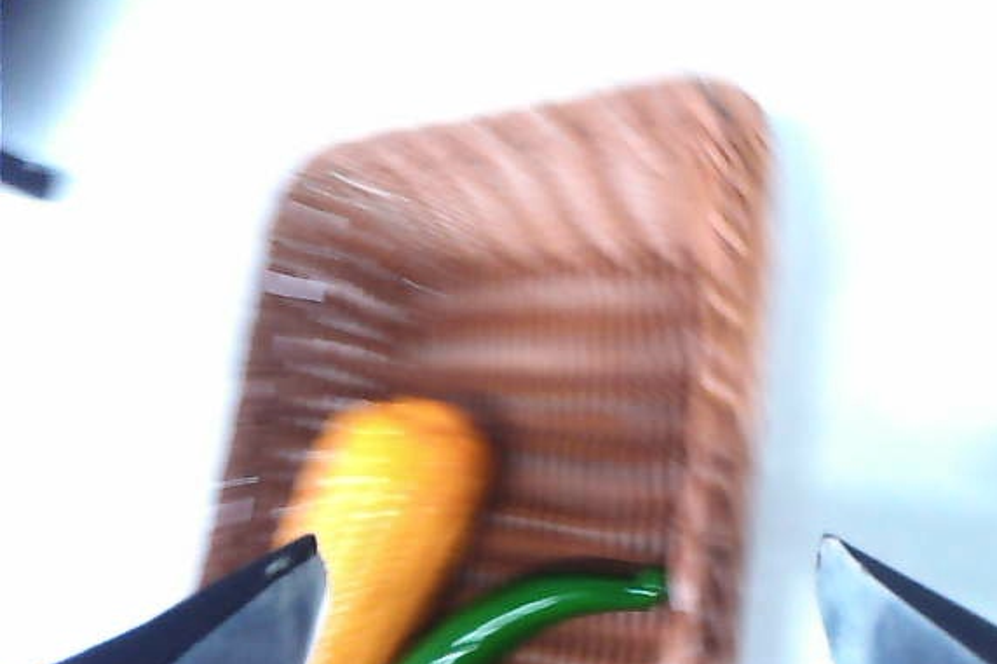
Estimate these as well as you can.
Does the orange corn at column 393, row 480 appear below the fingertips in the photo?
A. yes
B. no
B. no
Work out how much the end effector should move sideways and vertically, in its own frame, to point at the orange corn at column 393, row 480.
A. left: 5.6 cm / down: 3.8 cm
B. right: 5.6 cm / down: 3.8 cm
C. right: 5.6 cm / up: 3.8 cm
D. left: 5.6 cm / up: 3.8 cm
A. left: 5.6 cm / down: 3.8 cm
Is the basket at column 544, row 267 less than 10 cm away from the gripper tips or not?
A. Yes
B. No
B. No
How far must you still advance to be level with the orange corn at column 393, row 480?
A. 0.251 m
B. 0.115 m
B. 0.115 m
